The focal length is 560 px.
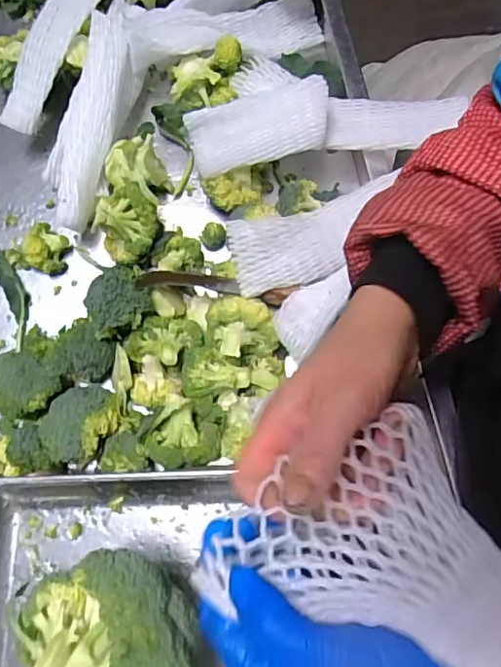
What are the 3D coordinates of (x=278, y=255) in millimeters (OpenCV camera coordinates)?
(26, -73, 506)

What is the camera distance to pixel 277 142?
0.52 m

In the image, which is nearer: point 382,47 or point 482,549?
point 482,549

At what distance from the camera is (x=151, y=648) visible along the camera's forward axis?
315mm

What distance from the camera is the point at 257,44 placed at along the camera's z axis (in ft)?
1.99

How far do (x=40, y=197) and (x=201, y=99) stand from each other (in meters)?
0.21

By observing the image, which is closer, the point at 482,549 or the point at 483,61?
the point at 482,549

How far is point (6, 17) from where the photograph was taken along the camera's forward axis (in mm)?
636

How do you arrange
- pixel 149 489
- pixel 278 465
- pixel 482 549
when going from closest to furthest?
1. pixel 482 549
2. pixel 278 465
3. pixel 149 489

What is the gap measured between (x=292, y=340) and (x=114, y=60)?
340 mm

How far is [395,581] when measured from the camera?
25.4 centimetres

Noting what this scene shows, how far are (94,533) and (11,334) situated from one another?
243 millimetres

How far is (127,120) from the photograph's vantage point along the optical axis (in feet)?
1.99

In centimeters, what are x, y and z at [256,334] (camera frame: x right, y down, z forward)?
(0.5, 0.0, 52.2)

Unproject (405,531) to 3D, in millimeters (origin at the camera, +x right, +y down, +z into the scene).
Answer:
(70, 88, 267)

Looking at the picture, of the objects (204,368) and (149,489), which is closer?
(149,489)

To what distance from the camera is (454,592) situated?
9.46 inches

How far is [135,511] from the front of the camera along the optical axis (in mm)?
421

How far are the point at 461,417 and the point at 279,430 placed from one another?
243 mm

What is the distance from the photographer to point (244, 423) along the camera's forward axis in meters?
0.50

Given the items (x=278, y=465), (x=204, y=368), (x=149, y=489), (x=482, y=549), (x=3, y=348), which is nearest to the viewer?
(x=482, y=549)

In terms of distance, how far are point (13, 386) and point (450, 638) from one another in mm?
396

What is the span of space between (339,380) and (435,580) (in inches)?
3.56
